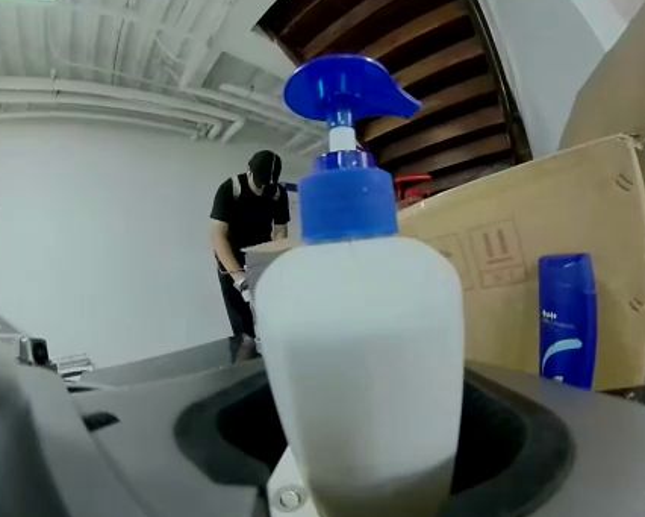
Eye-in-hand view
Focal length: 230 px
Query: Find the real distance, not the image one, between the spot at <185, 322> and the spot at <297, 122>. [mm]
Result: 2377 mm.
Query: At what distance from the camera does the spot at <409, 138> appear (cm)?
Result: 184.3 cm.
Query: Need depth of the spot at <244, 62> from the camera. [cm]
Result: 164.4 cm.
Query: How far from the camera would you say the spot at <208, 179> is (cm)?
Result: 229.5 cm.
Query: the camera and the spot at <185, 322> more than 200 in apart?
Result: No.
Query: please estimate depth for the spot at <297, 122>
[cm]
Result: 241.5 cm.
